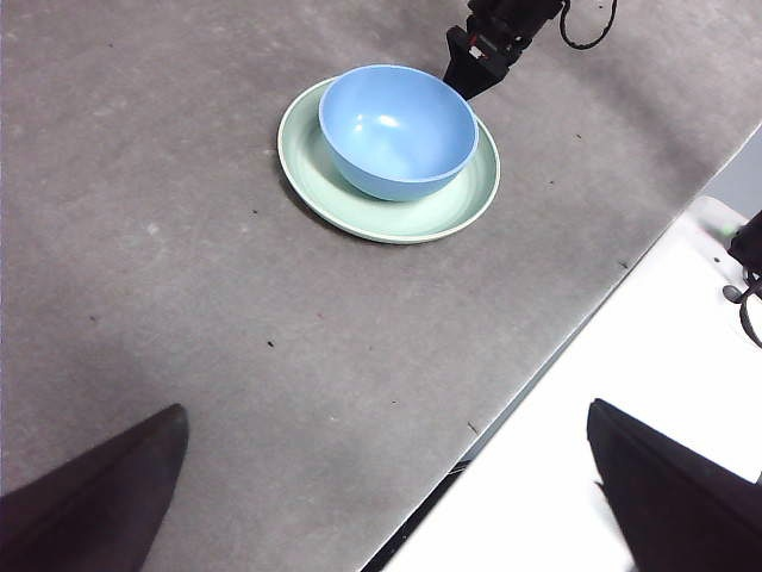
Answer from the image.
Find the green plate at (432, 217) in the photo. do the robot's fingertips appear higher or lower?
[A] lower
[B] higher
A
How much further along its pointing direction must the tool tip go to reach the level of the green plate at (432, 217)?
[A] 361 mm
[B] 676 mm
A
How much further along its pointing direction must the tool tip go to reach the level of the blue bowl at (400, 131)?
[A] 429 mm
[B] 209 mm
A
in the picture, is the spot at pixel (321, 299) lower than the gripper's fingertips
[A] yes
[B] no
B
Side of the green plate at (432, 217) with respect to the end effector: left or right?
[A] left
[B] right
B
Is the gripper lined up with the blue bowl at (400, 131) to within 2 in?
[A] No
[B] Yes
B
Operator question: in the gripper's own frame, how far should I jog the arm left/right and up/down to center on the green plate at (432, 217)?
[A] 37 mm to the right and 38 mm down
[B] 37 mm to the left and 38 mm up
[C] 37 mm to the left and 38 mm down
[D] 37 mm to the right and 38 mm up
A
